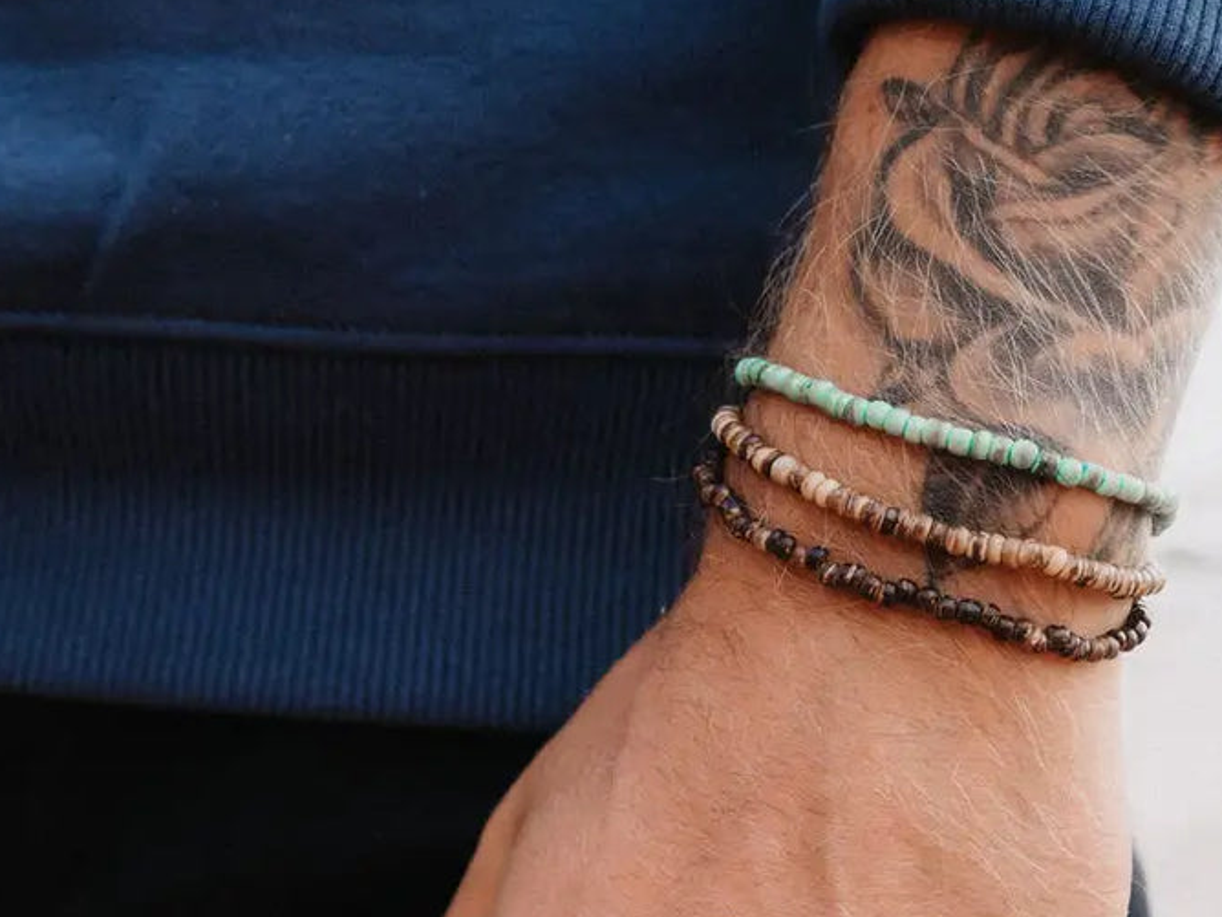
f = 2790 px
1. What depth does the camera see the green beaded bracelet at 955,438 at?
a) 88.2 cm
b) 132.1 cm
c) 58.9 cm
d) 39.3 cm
d
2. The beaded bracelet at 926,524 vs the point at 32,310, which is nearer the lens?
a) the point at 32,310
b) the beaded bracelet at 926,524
b
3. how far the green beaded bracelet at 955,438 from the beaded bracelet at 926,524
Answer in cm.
1.3 cm
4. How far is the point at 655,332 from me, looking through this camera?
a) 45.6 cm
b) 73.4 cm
a
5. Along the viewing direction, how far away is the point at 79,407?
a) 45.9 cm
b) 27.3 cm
a
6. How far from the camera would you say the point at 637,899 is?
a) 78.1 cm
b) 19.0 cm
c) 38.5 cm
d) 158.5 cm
c
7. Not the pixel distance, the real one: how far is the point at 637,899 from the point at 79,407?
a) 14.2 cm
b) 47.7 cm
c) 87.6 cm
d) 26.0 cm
a
